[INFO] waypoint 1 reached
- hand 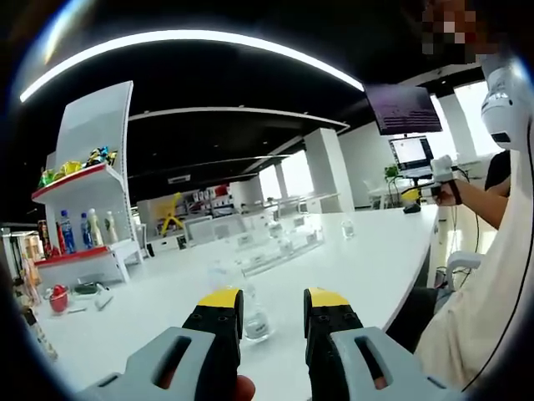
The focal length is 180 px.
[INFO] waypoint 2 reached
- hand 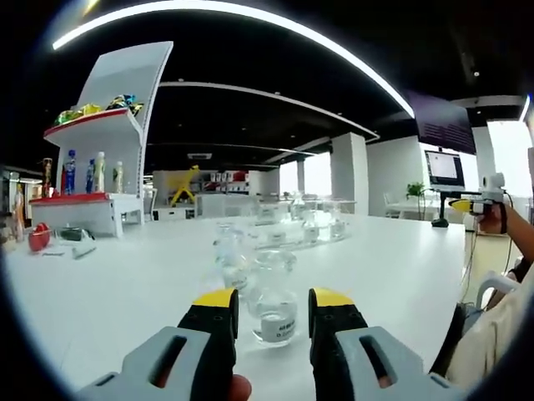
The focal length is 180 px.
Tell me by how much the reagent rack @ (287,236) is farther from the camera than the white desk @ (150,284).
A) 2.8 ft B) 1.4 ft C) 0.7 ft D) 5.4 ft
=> C
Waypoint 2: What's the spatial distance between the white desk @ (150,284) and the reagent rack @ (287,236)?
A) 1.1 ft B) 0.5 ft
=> A
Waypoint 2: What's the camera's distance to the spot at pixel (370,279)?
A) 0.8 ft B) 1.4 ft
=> A
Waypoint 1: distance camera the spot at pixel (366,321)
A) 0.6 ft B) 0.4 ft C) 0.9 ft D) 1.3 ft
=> A
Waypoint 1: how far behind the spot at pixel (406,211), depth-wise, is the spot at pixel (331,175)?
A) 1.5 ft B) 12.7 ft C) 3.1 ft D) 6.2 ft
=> B
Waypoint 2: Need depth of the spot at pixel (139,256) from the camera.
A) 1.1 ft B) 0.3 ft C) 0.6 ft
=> A
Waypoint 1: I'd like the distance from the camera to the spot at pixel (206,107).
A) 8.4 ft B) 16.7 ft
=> A
